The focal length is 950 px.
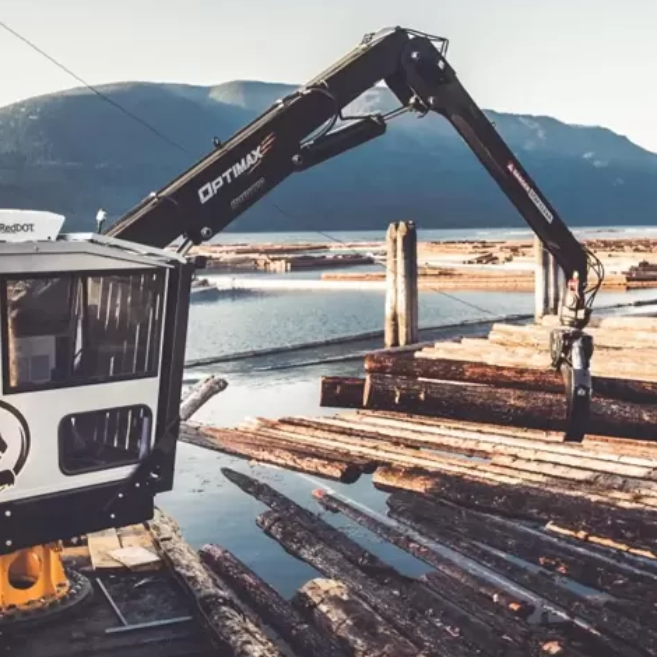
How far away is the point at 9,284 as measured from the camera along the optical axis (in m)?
8.03

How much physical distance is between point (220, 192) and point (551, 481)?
566cm

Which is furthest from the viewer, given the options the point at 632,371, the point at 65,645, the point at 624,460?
the point at 632,371

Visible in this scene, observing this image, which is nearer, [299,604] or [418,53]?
[299,604]

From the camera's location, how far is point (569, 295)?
503 inches

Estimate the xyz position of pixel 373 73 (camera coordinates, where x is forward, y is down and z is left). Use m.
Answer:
(12.63, -3.39, -0.60)

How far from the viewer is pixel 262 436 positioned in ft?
54.7

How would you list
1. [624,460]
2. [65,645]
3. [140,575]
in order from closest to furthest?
[65,645] → [140,575] → [624,460]

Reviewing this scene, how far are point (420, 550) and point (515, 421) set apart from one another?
4121mm

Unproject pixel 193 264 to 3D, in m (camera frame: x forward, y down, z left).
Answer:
(9.22, -0.61, 1.30)

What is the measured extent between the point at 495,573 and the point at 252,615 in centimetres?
252

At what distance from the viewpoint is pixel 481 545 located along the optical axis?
10609 millimetres

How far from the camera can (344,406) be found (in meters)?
15.0

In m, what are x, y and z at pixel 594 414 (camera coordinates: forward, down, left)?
(13.30, 1.21, -3.74)

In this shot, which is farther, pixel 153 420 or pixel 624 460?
pixel 624 460

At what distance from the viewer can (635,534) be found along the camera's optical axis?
1023cm

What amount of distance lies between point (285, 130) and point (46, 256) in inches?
178

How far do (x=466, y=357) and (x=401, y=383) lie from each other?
423cm

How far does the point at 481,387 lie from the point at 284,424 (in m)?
4.17

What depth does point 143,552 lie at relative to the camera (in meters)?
10.5

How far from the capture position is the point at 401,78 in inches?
509

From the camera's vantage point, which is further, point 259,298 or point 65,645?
point 259,298

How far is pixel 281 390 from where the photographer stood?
22.3 m
